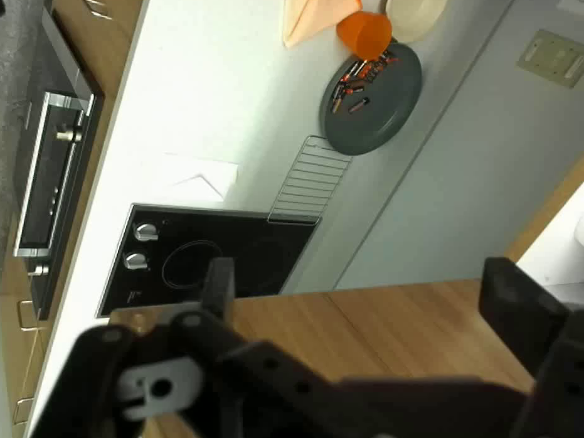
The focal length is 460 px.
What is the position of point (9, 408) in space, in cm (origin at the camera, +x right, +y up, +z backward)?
(-77.4, -51.9, -122.0)

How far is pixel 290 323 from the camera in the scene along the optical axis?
33.7cm

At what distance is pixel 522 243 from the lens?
0.54 metres

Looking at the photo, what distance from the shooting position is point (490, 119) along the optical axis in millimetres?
896

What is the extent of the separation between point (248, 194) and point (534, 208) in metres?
0.52

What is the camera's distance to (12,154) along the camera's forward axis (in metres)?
1.30

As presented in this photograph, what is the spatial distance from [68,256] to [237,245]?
339 mm

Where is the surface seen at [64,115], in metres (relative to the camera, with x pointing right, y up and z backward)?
(-0.414, 0.189, -0.813)

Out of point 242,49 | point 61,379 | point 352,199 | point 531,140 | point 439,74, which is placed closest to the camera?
point 61,379

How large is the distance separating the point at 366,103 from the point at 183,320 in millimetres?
867

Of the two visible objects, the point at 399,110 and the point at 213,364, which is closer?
the point at 213,364

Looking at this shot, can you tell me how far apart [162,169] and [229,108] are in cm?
15.4

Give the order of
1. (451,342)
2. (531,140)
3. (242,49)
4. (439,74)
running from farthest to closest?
(439,74), (531,140), (242,49), (451,342)

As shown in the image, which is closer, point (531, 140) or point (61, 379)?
point (61, 379)

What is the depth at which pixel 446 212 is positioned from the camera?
95.9 centimetres

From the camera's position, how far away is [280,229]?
3.413 ft

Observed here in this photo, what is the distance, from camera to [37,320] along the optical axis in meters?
1.03

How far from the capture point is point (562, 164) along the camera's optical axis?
0.80 meters

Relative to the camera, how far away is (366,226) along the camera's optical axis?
43.57 inches

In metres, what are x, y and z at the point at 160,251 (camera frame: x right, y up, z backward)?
(-0.259, -0.065, -0.890)

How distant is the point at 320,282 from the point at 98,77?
0.71 metres

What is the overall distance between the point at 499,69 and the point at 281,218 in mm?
513

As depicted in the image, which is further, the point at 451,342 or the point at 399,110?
the point at 399,110
